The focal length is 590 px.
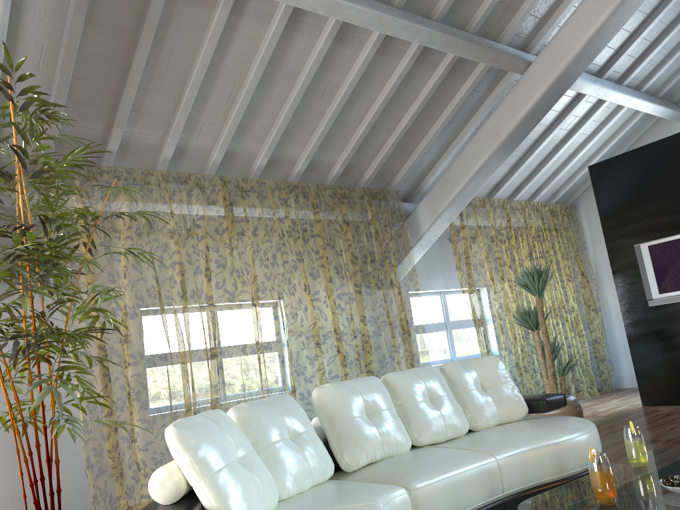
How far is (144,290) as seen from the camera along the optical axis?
31.8 ft

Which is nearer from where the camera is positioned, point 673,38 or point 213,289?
point 673,38

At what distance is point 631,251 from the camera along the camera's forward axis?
6129 millimetres

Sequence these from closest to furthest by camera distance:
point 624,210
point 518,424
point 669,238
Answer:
point 518,424 < point 669,238 < point 624,210

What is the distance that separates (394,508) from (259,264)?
831 centimetres

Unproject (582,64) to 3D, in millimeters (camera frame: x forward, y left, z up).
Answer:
(5042, -2078, 1629)

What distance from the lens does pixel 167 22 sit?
12.6 ft

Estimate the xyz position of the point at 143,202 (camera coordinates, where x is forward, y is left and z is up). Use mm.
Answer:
(9376, 3135, 841)

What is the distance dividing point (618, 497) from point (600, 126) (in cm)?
604

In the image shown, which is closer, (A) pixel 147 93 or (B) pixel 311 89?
(A) pixel 147 93

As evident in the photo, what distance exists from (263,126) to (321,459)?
3.08 meters

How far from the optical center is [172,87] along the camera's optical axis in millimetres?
4260

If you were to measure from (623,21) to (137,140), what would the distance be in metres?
4.01

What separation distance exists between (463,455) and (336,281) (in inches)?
314

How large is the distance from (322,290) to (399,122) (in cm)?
520

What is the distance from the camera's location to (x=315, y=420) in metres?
2.99

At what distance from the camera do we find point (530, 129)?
552 centimetres

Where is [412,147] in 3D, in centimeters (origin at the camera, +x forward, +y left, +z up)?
(597, -73, 109)

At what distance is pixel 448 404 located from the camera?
3.30m

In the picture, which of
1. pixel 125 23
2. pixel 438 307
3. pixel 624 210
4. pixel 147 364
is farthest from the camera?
pixel 147 364

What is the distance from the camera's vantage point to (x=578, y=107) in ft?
21.3

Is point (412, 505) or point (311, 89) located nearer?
point (412, 505)

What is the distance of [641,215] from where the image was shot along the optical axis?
6052mm
